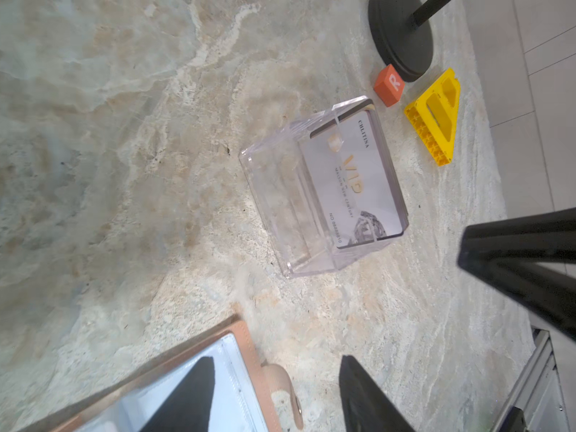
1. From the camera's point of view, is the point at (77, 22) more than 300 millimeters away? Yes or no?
no
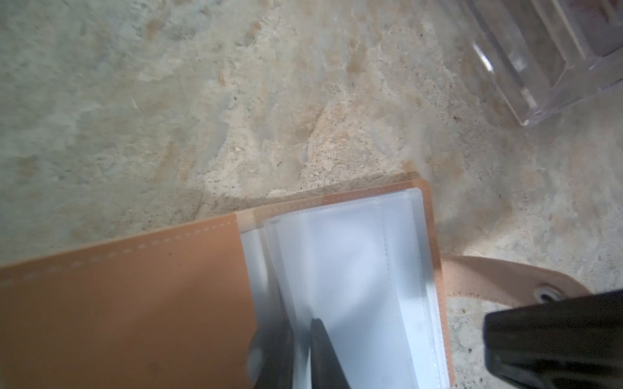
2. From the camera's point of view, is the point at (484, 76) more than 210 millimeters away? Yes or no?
no
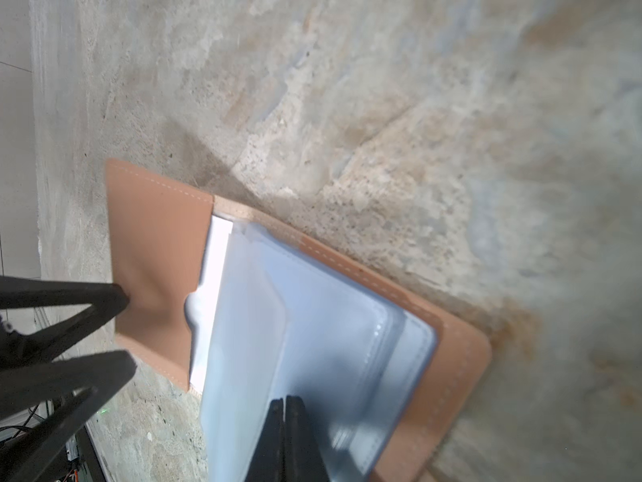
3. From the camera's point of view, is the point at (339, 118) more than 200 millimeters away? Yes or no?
no
